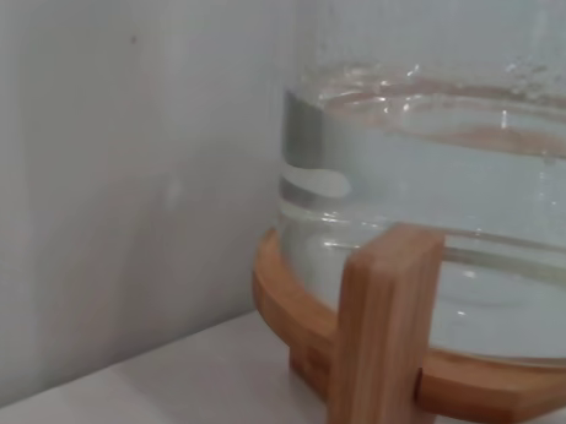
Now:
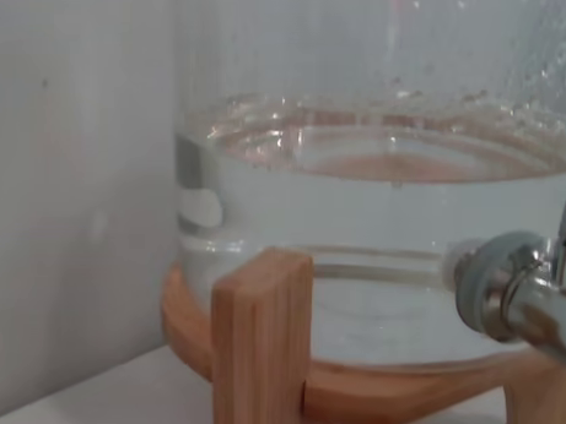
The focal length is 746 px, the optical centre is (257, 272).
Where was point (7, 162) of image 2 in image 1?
[93, 120]
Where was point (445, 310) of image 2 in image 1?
out of view
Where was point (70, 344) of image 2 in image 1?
[137, 312]
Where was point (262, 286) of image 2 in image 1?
[399, 263]
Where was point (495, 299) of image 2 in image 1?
out of view
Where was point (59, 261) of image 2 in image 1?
[134, 226]
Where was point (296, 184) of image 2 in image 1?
[429, 157]
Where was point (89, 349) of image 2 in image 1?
[154, 319]
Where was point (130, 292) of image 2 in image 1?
[199, 263]
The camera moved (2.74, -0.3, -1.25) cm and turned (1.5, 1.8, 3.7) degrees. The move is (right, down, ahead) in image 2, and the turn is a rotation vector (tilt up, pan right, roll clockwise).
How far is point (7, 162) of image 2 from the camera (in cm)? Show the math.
Match in image 1: (93, 120)
Lens distortion: small
Without the rotation = (93, 120) rotated by (-1.5, -1.8, -3.7) degrees = (60, 151)
Shift in x = 60 - 7 = 53 px
Pixels from centre = 60 - 257 = -197 px
Depth = (focal length × move right - pixels from centre × move ahead) / shift = (746 × 2.74 - (-197) × (-1.25)) / 53 = (2044.04 - 246.25) / 53 = 1797.79 / 53 = 33.9 cm
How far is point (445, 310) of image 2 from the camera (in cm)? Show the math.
Match in image 1: out of view, so can't triangulate
Depth ≈ 22.7 cm
